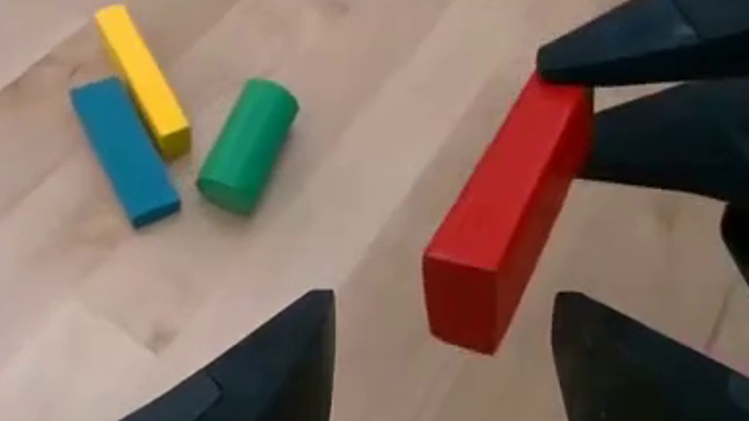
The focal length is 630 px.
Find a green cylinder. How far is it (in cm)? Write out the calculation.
Location: (244, 145)
Endpoints: (218, 207), (279, 85)
Size in the image = √((279 - 218)² + (207 - 85)²) = 136 px
Actual size ≈ 6.6 cm
Distance from the camera = focal length × actual size / size in the image = 630 × 6.6 / 136 = 30.6 cm
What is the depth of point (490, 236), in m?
0.11
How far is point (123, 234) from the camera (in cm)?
29.0
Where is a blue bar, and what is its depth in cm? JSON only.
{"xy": [123, 151], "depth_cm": 29.0}
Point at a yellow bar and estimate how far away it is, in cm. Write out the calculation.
Location: (143, 76)
Endpoints: (105, 8), (185, 153)
Size in the image = √((185 - 105)² + (153 - 8)²) = 166 px
Actual size ≈ 8.3 cm
Distance from the camera = focal length × actual size / size in the image = 630 × 8.3 / 166 = 31.5 cm
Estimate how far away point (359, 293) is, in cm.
31.1
